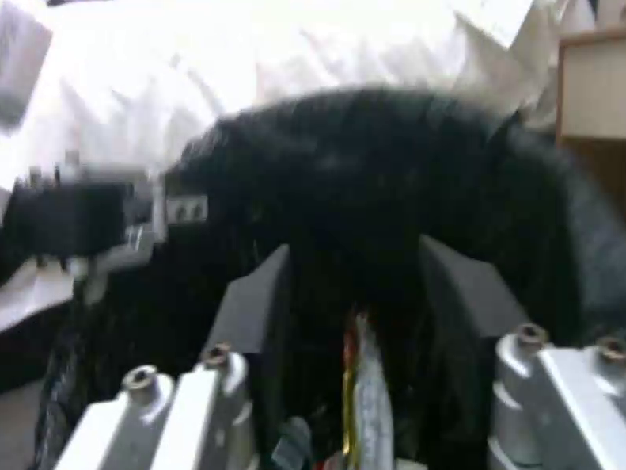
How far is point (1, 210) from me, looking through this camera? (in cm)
17.0 centimetres
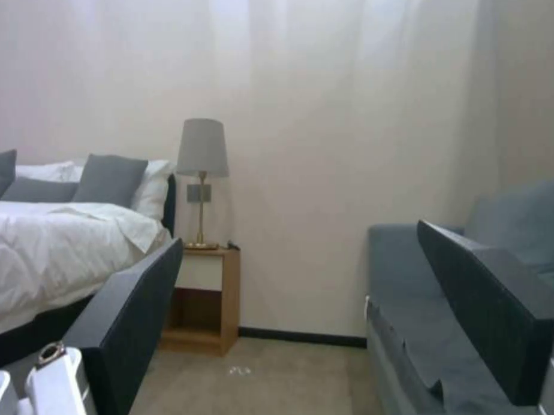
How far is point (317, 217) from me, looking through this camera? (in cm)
193.7 centimetres
